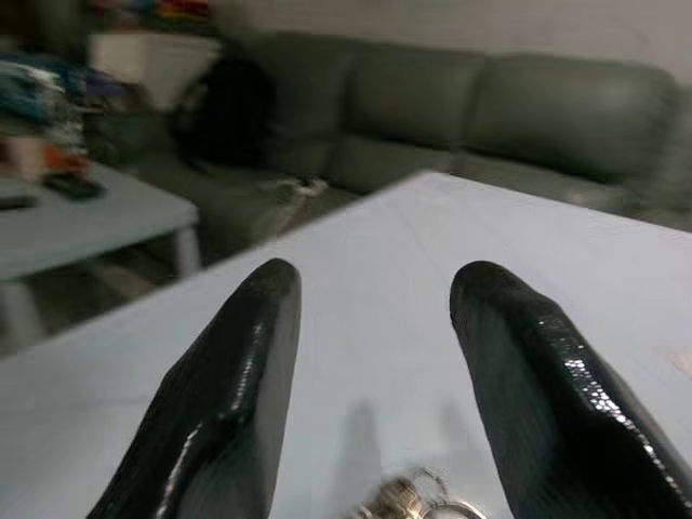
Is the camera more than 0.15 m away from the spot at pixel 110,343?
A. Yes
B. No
A.
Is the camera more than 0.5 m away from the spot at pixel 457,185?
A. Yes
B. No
A.
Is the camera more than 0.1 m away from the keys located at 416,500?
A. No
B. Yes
B.
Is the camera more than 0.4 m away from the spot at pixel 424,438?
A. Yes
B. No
B.
